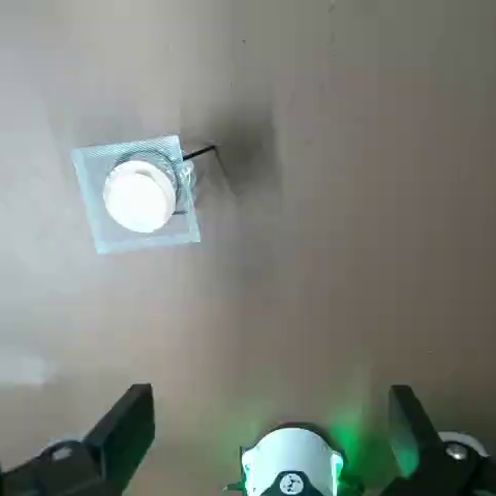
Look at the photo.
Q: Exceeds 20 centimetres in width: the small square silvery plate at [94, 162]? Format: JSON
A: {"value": false}
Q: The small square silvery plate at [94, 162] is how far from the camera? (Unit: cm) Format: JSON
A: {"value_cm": 45.7}
